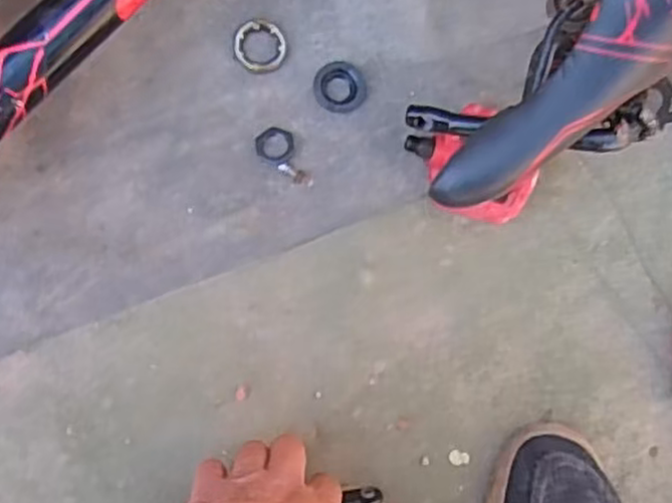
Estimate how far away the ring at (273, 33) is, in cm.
51.6
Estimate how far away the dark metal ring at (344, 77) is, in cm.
52.3
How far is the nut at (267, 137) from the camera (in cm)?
51.6
